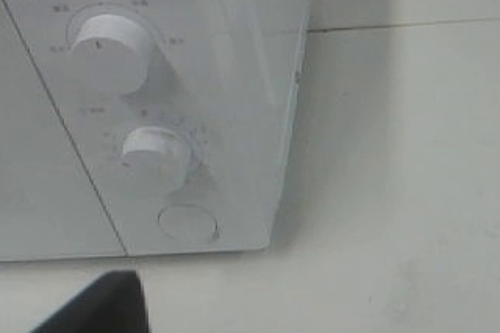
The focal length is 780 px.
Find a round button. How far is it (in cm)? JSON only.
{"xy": [113, 47], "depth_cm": 36.5}
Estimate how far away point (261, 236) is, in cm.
48.1
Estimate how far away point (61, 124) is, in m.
0.423
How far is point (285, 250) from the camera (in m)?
0.503
